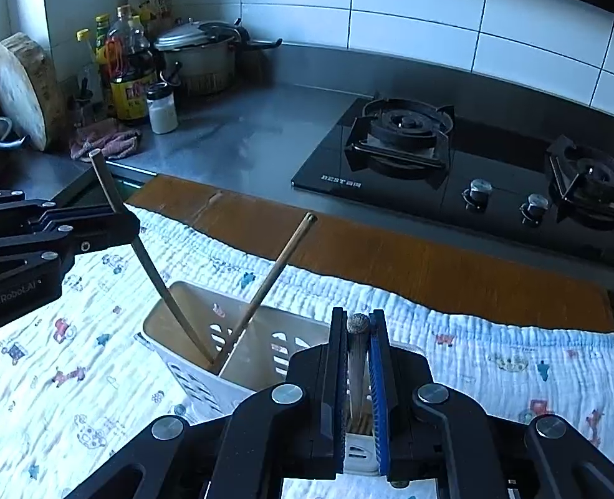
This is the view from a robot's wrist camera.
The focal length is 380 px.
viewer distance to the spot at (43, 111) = 25 inches
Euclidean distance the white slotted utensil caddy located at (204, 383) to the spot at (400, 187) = 20 inches
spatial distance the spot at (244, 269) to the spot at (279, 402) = 17 inches
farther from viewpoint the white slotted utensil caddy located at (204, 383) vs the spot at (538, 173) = the spot at (538, 173)
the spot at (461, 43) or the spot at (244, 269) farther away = the spot at (461, 43)
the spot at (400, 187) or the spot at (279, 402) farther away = the spot at (400, 187)
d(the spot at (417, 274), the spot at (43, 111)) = 31 inches
